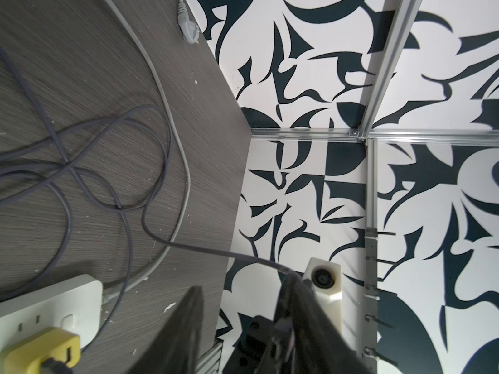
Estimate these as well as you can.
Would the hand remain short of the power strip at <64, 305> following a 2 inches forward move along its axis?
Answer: Yep
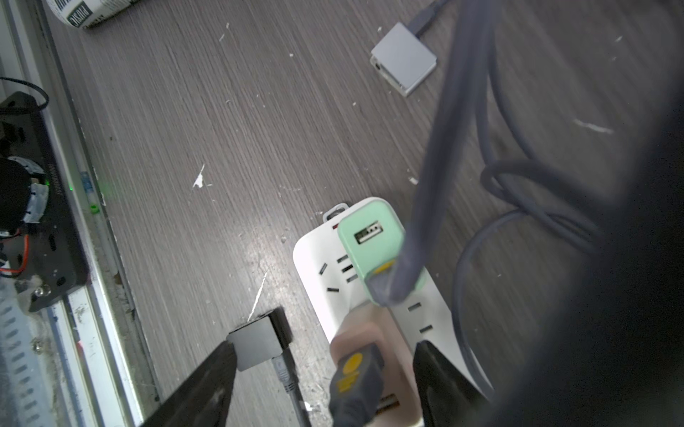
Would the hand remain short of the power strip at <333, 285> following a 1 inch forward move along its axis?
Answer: Yep
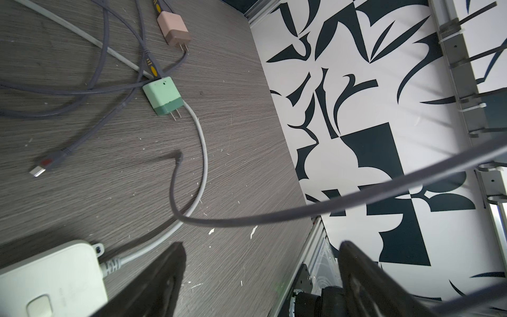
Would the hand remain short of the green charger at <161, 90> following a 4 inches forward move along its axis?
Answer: Yep
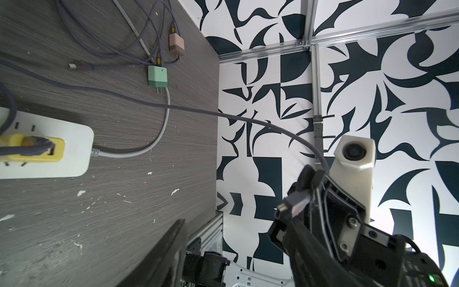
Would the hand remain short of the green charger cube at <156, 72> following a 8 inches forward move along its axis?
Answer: Yep
